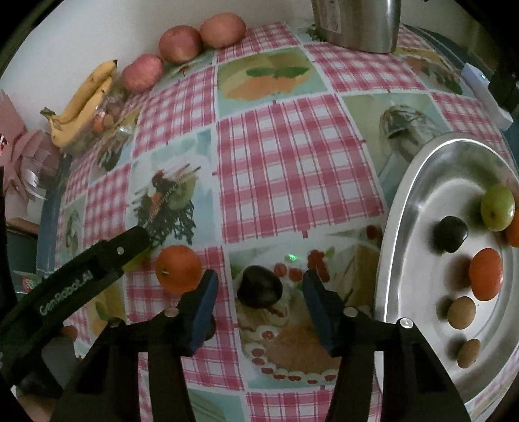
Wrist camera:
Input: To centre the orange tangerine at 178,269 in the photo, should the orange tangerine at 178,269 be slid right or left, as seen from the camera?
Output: right
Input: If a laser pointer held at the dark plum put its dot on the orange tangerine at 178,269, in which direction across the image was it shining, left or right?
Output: left
